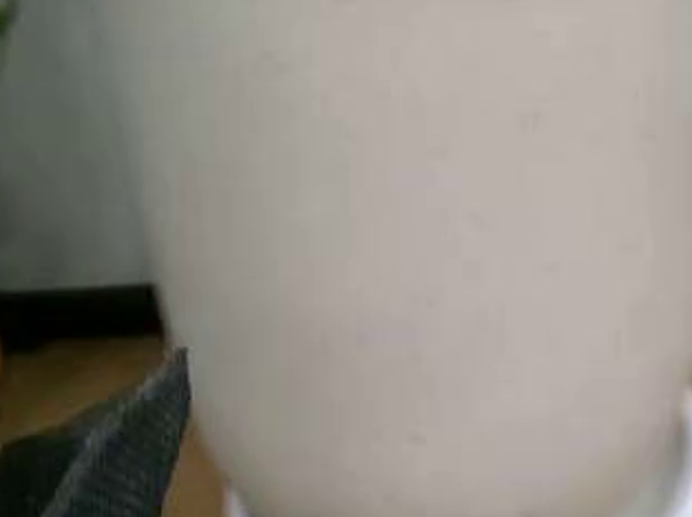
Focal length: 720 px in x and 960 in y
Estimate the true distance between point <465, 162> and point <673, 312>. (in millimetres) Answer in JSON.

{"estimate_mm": 152}

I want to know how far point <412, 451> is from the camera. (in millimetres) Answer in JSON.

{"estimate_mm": 372}

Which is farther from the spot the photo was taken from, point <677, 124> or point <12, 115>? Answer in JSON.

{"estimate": "point <12, 115>"}

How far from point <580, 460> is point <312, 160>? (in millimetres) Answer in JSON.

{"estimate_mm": 190}

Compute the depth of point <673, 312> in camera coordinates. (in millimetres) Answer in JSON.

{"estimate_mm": 383}

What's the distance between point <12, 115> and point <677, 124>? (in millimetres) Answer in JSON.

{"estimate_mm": 932}

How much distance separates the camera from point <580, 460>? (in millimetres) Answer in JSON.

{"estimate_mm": 378}

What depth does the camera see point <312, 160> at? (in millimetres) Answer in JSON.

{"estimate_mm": 335}

